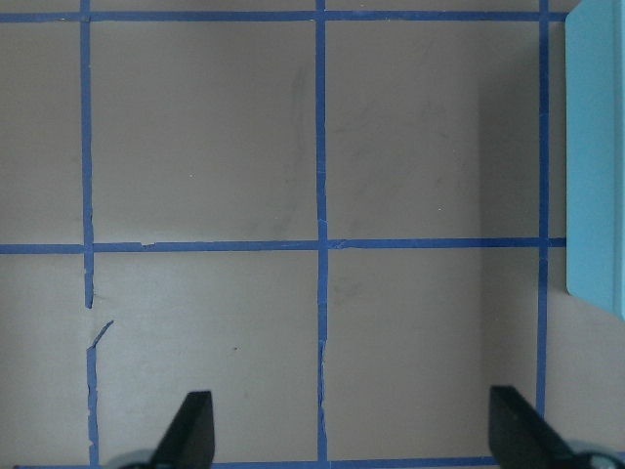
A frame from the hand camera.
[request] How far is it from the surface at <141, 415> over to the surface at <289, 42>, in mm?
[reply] 428 mm
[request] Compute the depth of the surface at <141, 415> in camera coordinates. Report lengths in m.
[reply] 0.486 m
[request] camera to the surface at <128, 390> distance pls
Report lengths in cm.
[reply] 48.4 cm
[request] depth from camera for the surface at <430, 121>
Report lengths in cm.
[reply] 48.0 cm
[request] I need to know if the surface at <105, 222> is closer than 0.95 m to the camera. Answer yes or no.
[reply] yes
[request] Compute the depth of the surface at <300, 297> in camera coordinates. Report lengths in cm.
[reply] 48.5 cm
